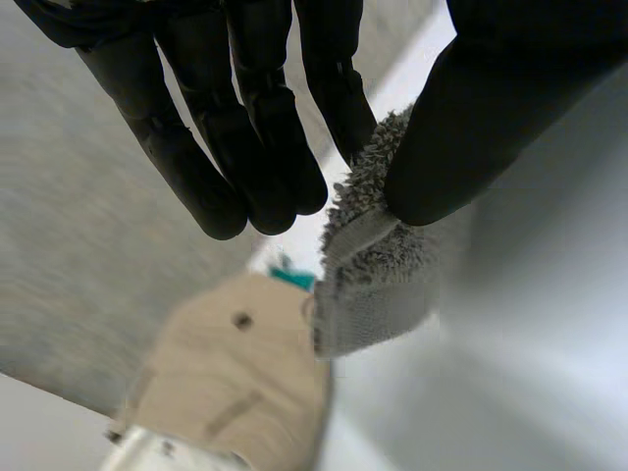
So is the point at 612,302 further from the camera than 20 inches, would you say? no
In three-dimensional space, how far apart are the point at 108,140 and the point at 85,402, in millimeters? 362 millimeters
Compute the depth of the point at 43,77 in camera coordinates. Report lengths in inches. 18.3 inches
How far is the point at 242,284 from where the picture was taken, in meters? 0.393 meters
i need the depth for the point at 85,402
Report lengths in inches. 20.9 inches
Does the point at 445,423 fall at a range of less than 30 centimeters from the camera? yes
